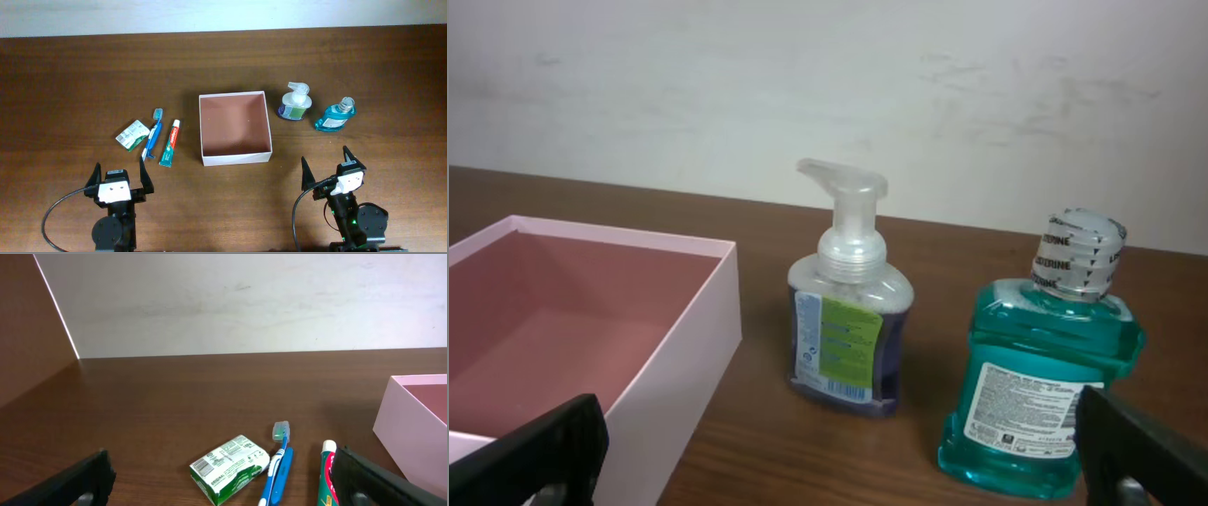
Operator: Compare the depth of the blue toothbrush at column 271, row 479 and the pale wall at column 244, row 302. Which is farther?
Robot: the pale wall
Operator: I'd like to know the distance between pixel column 139, row 432 and pixel column 71, row 398. Report lengths in meters.
Robot: 0.236 m
Operator: Please compare pixel column 92, row 372 and the green soap box at column 229, row 468 and say which is nearer to the camera.
Robot: the green soap box at column 229, row 468
Operator: What's the camera's distance to pixel column 370, row 306, in meters?
Robot: 0.533 m
Operator: What depth does the camera see pixel column 389, row 426 at, in meters?
Robot: 0.306 m
Operator: distance camera pixel column 182, row 326
Report lengths in meters.
Robot: 0.618 m
Operator: Distance of pixel column 71, row 398 from the lens, in meters?
Robot: 0.498 m
